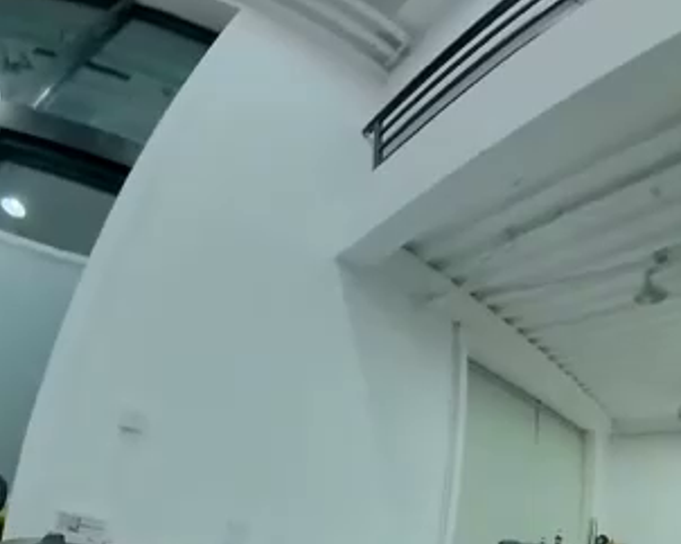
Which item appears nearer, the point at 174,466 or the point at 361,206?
the point at 174,466

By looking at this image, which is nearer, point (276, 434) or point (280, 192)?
point (276, 434)

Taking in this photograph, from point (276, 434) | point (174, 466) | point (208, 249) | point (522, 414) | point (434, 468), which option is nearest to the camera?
point (174, 466)

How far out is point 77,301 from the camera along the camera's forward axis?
1.105 meters

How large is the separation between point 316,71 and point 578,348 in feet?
10.972

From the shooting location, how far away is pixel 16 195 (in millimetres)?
1387

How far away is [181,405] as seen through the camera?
1171 mm

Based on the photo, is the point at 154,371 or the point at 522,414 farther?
the point at 522,414

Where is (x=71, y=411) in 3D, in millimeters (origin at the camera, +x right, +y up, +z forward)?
(-970, -449, 910)

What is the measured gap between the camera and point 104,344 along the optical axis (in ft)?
3.603

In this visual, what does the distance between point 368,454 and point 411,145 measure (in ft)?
5.316

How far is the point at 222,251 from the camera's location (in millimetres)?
1593

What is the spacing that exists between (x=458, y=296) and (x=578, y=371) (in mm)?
2074

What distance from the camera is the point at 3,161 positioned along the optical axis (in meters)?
1.411

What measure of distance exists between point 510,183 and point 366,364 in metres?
1.130

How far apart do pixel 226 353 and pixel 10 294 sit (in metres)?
1.098

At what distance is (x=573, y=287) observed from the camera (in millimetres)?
2324

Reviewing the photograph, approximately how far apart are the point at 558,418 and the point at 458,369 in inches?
99.60

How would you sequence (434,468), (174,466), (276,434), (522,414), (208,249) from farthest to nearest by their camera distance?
(522,414), (434,468), (208,249), (276,434), (174,466)

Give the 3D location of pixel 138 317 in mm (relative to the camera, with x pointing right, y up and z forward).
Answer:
(-810, -145, 1225)

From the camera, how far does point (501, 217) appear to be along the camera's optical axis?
78.36 inches

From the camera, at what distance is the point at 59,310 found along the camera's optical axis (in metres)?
1.269

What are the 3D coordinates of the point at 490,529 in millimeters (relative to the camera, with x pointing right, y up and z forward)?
(1361, -1985, 2228)
